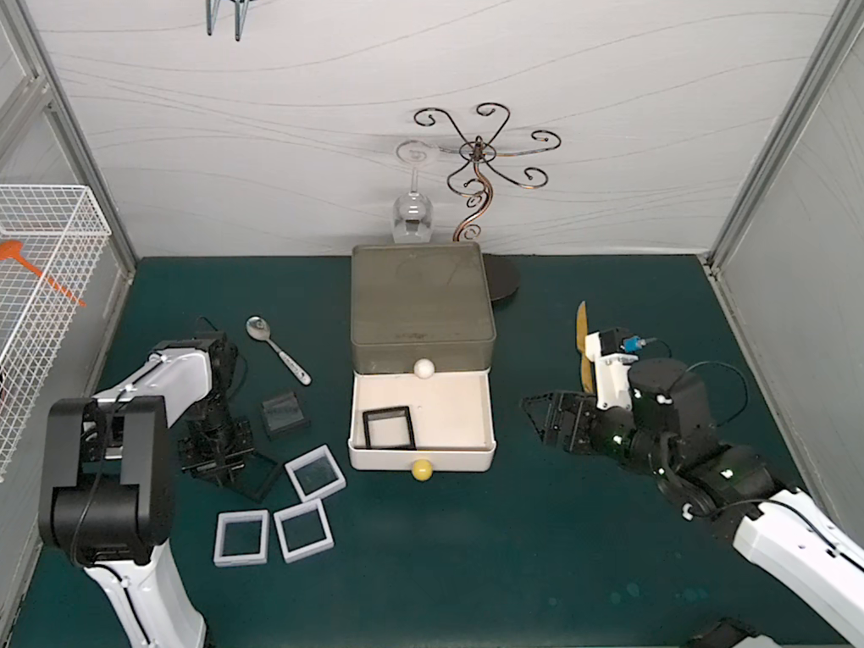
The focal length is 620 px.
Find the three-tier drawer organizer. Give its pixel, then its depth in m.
(423, 338), 0.853 m
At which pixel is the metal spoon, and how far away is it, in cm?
(256, 326), 111.0 cm
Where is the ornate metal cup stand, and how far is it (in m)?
(469, 180), 0.872 m
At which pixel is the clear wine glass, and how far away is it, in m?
(412, 212), 0.971 m
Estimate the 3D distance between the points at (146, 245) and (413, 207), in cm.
59.7
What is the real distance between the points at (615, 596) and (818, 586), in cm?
38.6
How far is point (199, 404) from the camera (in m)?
0.71
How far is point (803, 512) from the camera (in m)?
0.52
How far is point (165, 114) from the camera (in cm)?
101.3
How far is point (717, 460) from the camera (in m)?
0.58
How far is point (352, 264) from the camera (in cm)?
93.4
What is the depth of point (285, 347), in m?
1.09
